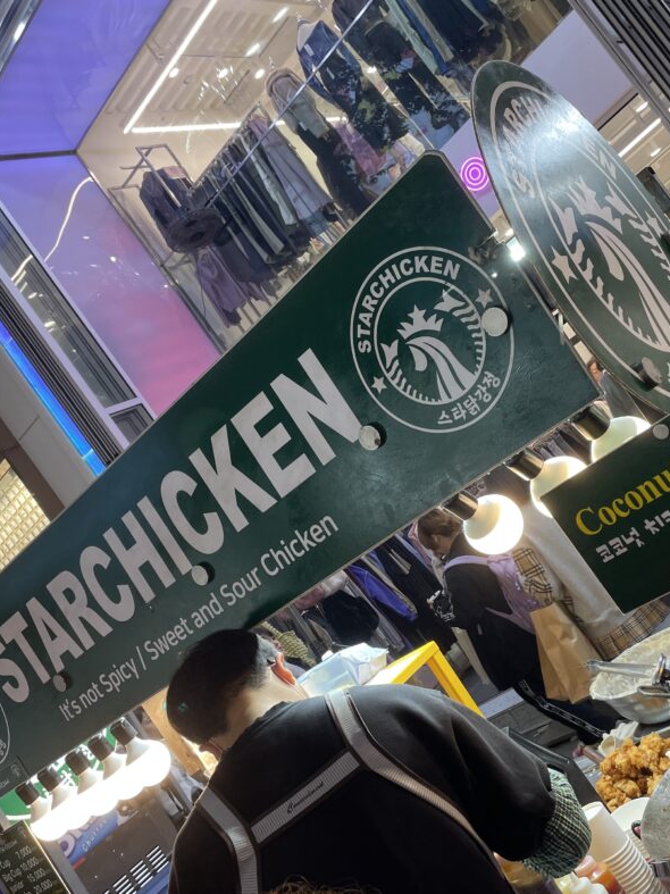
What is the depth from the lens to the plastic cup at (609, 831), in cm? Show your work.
Edge pixels: (583, 807), (619, 852)
Actual size parallel to the image plane: about 14.9 cm
Size in the image = sqrt((619 - 583)^2 + (852 - 807)^2) = 58 px
Focal length: about 970 px
Distance = focal length * actual size / size in the image = 970 * 14.9 / 58 = 249.2 cm
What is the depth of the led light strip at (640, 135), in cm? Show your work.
Edge pixels: (620, 157), (660, 120)
Actual size parallel to the image plane: about 33.0 cm
Size in the image = sqrt((660 - 620)^2 + (157 - 120)^2) = 54 px
Distance = focal length * actual size / size in the image = 970 * 33.0 / 54 = 592.8 cm
